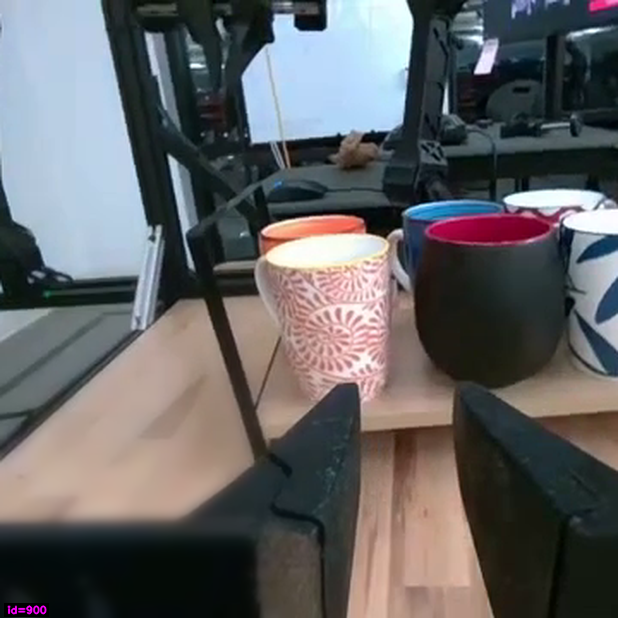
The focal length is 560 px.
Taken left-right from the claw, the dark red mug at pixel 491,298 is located 0.071 m right.
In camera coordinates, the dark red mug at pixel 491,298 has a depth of 0.349 m.
